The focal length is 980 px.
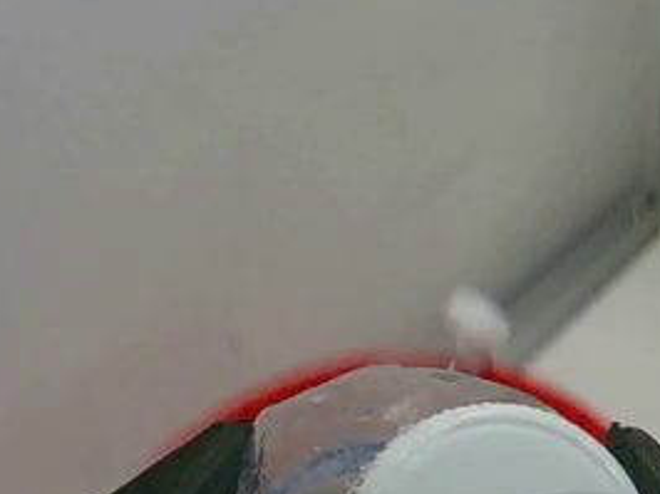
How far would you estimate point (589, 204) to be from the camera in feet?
2.896

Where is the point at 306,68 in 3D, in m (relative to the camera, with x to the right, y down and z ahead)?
(-0.011, -0.101, 0.575)

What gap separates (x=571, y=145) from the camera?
81.9cm

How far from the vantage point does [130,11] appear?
48.3 cm

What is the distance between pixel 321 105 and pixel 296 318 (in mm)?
144

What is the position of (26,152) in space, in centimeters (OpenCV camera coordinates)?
(-13.7, -4.2, 47.2)

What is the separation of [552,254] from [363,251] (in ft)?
0.858

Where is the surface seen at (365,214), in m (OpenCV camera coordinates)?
(0.026, -0.021, 0.662)

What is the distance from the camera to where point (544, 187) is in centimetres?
81.6

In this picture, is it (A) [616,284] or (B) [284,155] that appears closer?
(B) [284,155]

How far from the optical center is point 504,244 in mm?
805

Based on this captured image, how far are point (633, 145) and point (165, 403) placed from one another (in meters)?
0.530

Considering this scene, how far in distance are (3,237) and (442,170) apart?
12.93 inches

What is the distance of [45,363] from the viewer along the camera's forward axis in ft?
1.719

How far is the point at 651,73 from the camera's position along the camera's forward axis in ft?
2.863

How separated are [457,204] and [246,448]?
0.605 meters

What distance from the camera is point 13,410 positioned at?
0.521 m

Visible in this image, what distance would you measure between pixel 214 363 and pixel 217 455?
1.597ft

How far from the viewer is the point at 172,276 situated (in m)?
0.563
